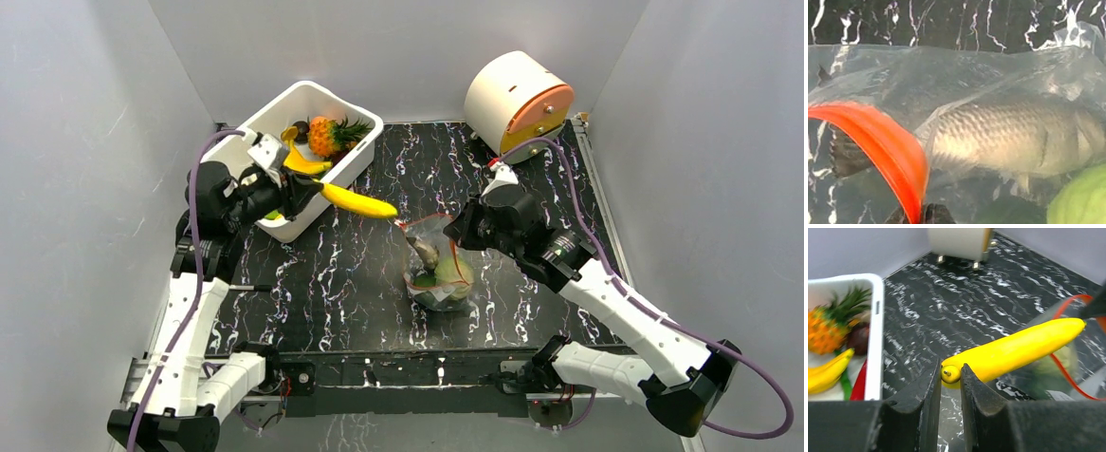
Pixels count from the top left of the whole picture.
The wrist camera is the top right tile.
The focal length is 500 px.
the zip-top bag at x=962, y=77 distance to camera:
16.2 inches
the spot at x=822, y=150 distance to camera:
18.6 inches
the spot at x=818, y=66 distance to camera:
19.2 inches
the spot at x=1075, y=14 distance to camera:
14.6 inches
